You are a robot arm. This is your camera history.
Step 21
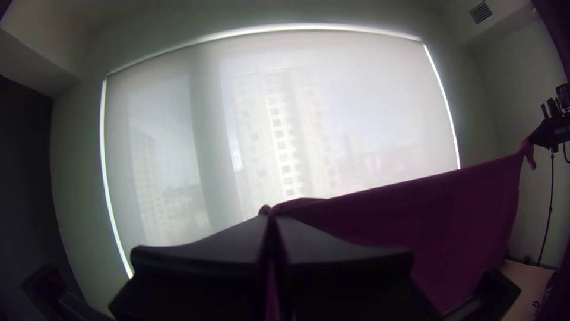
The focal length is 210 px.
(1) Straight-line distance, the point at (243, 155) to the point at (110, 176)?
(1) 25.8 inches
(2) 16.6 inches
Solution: 1
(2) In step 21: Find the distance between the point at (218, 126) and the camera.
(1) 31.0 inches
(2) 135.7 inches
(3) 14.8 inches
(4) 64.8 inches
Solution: 1
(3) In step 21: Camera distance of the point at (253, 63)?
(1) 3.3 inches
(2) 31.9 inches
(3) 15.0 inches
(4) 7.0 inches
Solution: 2
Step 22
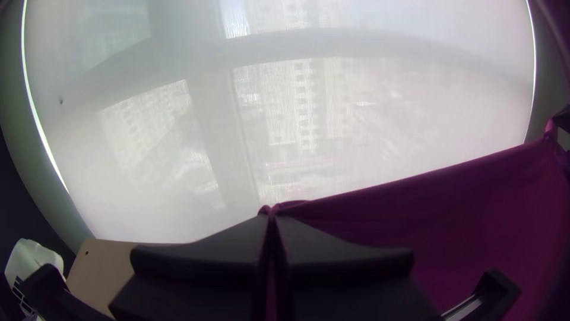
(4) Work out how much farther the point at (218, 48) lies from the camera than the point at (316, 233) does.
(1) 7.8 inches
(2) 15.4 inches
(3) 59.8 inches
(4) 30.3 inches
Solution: 1
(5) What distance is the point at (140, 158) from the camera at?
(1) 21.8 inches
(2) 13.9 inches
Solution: 2
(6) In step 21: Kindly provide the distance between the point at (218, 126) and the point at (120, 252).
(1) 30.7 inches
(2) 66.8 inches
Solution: 1
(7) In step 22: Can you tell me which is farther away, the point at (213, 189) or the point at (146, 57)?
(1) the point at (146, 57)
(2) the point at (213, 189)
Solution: 2
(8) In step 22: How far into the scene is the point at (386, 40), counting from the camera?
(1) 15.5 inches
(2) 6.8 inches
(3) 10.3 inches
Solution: 3
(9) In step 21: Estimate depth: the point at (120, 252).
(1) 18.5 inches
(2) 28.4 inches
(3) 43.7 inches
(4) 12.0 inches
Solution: 2
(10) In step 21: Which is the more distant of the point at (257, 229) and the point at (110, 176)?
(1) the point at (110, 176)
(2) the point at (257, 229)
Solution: 1
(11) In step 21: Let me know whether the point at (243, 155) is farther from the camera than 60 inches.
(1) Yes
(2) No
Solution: 2
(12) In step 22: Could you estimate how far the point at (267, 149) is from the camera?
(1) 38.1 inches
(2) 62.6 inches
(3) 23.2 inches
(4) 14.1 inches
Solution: 4
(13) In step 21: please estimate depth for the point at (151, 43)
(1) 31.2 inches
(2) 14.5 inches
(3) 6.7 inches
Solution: 1
